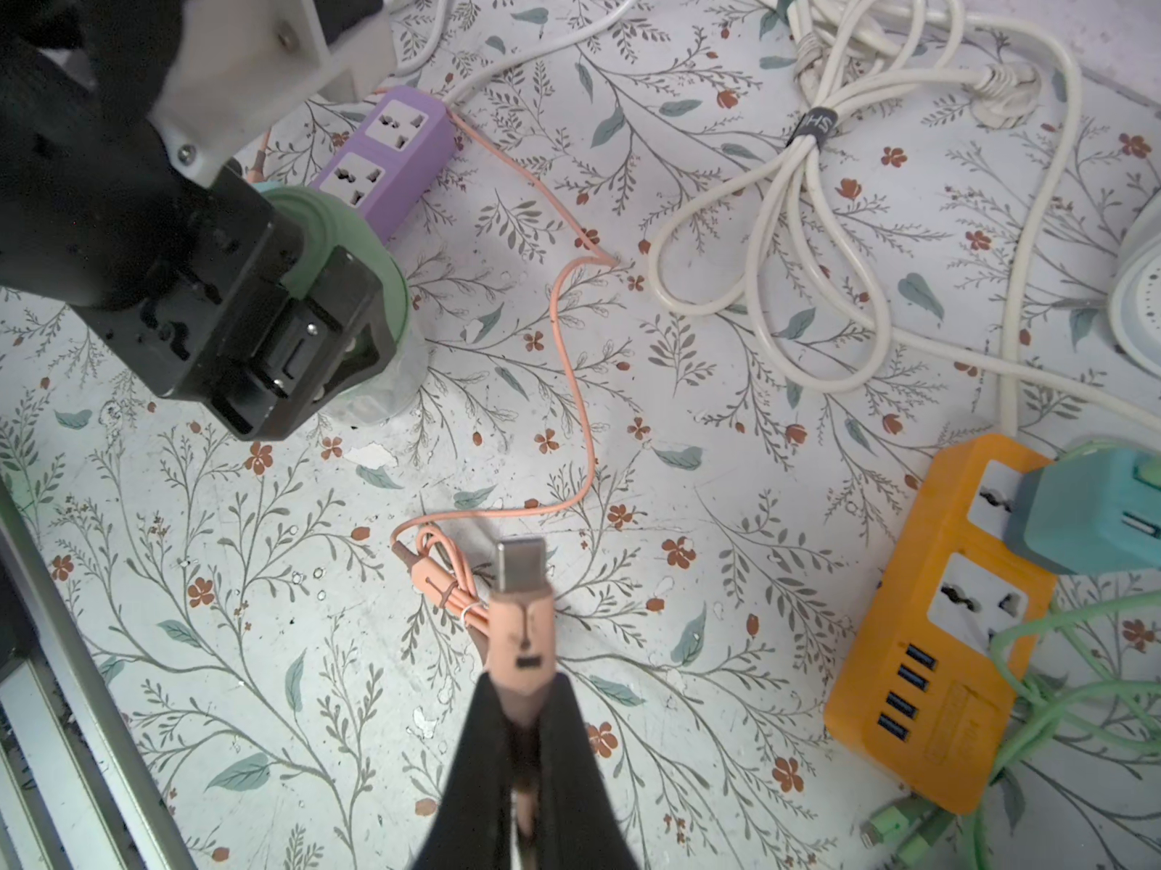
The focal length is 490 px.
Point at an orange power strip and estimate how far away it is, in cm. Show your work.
Pixel: (919, 708)
Endpoints: (894, 773), (1035, 452)
Apparent size = √((1035 − 894)² + (773 − 452)²) = 351 px
Actual size ≈ 15.8 cm
Distance from the camera = focal length × actual size ÷ apparent size = 490 × 15.8 ÷ 351 = 22.1 cm
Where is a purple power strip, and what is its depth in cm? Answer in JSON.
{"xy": [392, 158], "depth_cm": 32.6}
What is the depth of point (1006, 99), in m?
0.316
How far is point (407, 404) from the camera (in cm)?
29.9
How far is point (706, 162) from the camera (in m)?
0.342
